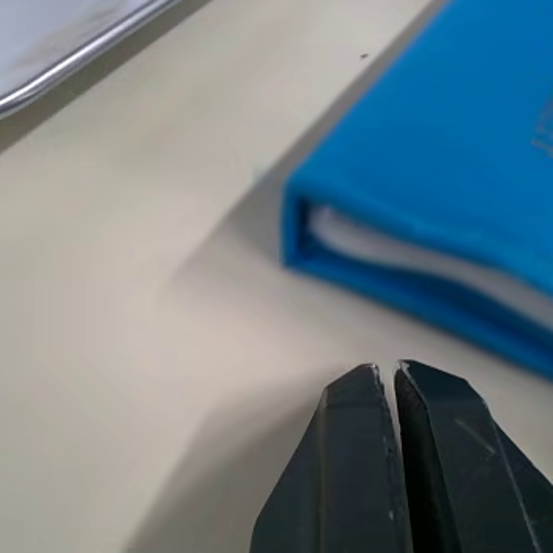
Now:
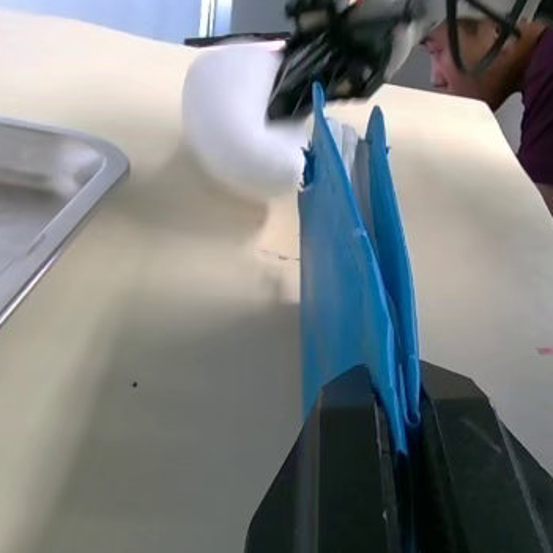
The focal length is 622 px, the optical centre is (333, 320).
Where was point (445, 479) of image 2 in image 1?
on the gripper
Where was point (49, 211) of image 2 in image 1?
out of view
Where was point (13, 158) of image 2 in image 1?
out of view
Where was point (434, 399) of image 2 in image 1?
on the gripper
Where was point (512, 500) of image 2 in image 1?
on the gripper
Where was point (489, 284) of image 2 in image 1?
out of view
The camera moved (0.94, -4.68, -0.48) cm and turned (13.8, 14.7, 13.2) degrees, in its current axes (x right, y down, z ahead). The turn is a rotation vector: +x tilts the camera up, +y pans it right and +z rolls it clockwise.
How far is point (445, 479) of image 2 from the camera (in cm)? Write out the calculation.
Match in image 1: it moves with the camera, so can't triangulate
Estimated depth ≈ 6.7 cm
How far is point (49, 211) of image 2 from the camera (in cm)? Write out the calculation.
Match in image 1: out of view, so can't triangulate
Estimated depth ≈ 28.6 cm
